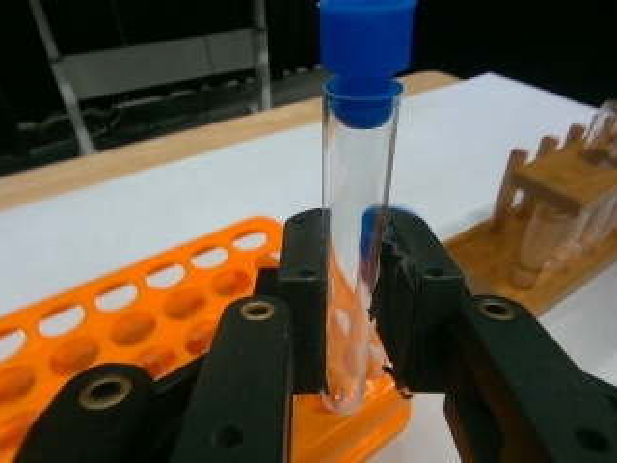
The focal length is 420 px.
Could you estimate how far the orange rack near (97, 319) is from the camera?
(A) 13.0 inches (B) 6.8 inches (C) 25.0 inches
B

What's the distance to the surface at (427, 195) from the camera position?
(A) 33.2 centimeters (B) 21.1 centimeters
A

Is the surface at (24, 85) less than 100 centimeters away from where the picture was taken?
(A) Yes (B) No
B

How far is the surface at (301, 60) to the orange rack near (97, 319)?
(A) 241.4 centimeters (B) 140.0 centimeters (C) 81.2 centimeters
A

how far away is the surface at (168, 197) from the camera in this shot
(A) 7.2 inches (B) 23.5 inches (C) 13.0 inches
C

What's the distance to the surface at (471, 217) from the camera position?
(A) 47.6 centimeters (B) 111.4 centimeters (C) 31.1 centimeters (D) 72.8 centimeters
C

